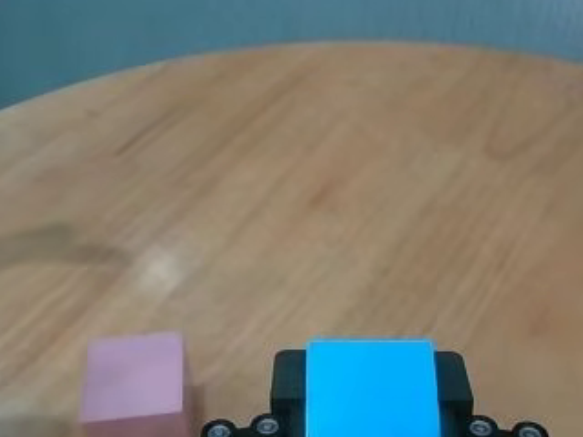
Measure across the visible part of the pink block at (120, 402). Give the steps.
Actual size: about 3.2 cm
Edges: (80, 408), (191, 394)
Size in pixels = sqrt((191 - 80)^2 + (408 - 394)^2) = 112 px
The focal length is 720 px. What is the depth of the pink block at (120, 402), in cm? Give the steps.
Depth = focal length * actual size / size in pixels = 720 * 3.2 / 112 = 20.6 cm
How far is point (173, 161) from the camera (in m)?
0.345
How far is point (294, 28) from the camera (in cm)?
61.8
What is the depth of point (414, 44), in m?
0.427
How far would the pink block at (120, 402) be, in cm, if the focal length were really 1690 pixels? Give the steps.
Depth = focal length * actual size / size in pixels = 1690 * 3.2 / 112 = 48.3 cm
